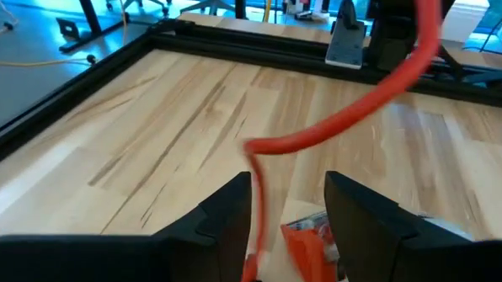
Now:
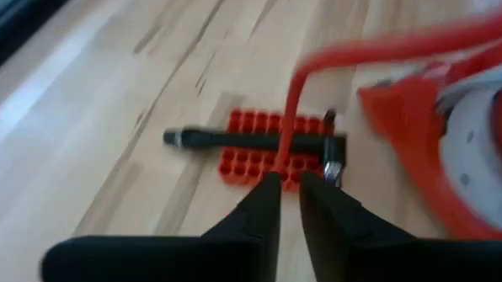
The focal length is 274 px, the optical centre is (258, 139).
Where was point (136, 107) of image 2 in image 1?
hidden
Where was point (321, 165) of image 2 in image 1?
out of view
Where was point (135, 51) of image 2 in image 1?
[90, 184]
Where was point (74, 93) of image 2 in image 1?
[20, 226]
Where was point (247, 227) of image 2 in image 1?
on the gripper
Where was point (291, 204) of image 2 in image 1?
out of view
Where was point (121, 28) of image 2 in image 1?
[83, 160]
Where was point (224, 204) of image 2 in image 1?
out of view
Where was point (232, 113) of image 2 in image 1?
hidden
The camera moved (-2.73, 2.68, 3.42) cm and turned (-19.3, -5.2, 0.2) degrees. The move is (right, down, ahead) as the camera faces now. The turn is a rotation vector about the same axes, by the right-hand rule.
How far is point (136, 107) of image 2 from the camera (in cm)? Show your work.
Match in image 1: hidden, so can't triangulate
Estimated depth ≈ 19.4 cm
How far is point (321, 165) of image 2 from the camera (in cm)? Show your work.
Match in image 1: out of view, so can't triangulate
Estimated depth ≈ 14.2 cm
